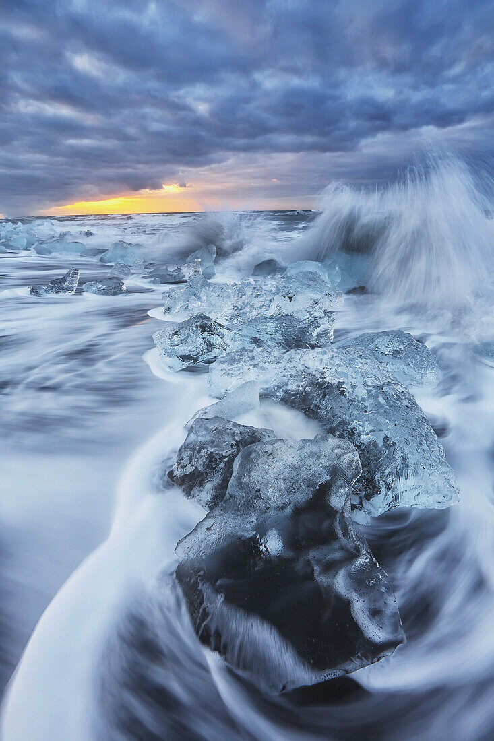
<question>Give the depth of the glacial ice block located at (289, 568) relative to the camera. Round it.</question>
<answer>3 feet</answer>
<question>Give the depth of the spot at (100, 587) relative to the camera. Round it.</question>
<answer>4 feet</answer>
<question>Give the depth of the ice shard located at (354, 417) relative to the camera. Round it.</question>
<answer>5 feet</answer>
<question>Give the depth of the spot at (48, 514) relative to the camera. Round it.</question>
<answer>5 feet</answer>
<question>Give the depth of the spot at (480, 524) relative to the camera. Round it.</question>
<answer>5 feet</answer>
<question>Give the depth of the spot at (133, 626) relative to the camera. Round it.</question>
<answer>4 feet</answer>
<question>Let me check the distance from the glacial ice block located at (289, 568) to the ice shard located at (354, 417). Round it.</question>
<answer>2 feet</answer>
